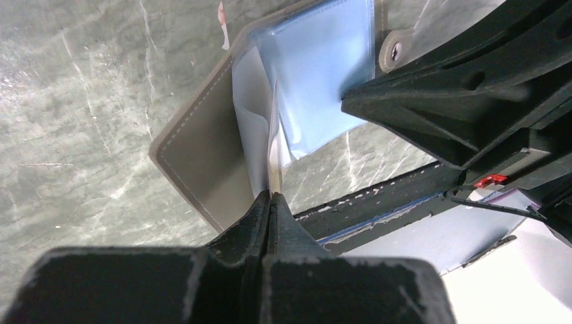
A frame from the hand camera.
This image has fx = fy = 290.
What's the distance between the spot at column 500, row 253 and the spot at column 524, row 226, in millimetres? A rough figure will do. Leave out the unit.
104
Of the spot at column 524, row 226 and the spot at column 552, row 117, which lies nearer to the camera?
spot at column 552, row 117
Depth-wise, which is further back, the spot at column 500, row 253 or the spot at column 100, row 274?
spot at column 500, row 253
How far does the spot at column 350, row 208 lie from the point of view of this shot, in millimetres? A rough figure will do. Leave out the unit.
314
